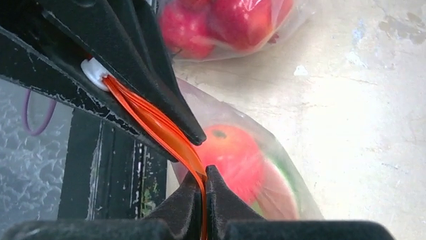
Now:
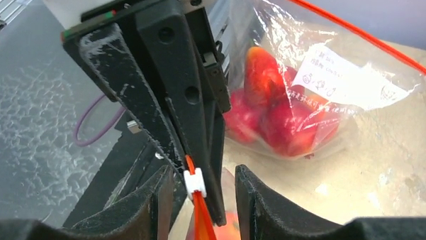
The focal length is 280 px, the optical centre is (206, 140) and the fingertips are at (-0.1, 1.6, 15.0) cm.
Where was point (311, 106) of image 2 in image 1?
out of view
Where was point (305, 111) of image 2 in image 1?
out of view
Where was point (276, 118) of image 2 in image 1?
[222, 9]
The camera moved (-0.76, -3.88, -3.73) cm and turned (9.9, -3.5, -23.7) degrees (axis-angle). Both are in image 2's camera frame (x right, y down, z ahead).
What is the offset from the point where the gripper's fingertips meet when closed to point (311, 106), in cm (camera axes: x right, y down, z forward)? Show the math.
Match in image 1: out of view, so can't triangulate
Depth ≈ 32.2 cm
Right of the camera ≈ 12.2 cm
Down from the camera ≈ -3.8 cm
Offset = (right, down, depth) - fingertips = (12.2, -3.8, 32.2) - (-0.1, 1.6, 15.0) = (12.3, -5.4, 17.2) cm
Between the fingers? no
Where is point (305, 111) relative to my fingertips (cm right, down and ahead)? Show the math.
Match in image 1: out of view, so can't triangulate
Depth ≈ 32.3 cm
Right of the camera ≈ 11.6 cm
Down from the camera ≈ -3.4 cm
Offset = (right, down, depth) - fingertips = (11.6, -3.4, 32.3) - (-0.1, 1.6, 15.0) = (11.7, -5.0, 17.3) cm
Between the fingers? no
